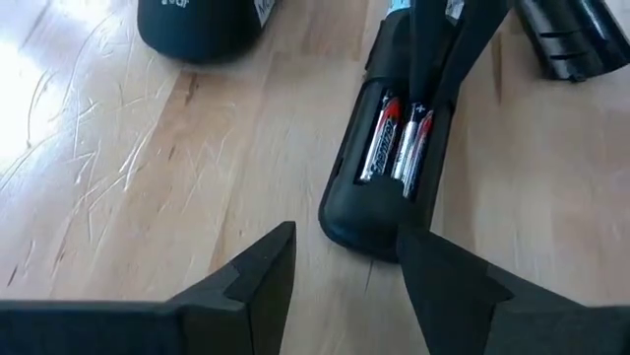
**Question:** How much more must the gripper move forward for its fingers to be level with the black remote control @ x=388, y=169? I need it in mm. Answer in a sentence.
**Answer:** The remaining forward travel before the fingers are even with the black remote control @ x=388, y=169 is 20 millimetres.

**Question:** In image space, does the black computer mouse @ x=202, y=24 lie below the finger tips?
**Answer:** No.

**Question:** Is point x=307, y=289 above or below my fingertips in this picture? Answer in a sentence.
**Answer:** Point x=307, y=289 appears below the fingertips in the picture.

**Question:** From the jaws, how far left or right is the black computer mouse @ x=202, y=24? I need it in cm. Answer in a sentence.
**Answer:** The sideways correction needed to align the end effector with the black computer mouse @ x=202, y=24 is 6.2 centimetres left.

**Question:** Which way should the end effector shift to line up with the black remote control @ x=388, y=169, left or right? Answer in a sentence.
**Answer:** To center on the black remote control @ x=388, y=169, the arm must translate right.

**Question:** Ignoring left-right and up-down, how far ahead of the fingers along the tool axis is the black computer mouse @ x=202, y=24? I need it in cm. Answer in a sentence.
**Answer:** The axial distance from the jaws to the black computer mouse @ x=202, y=24 is 6.1 centimetres.

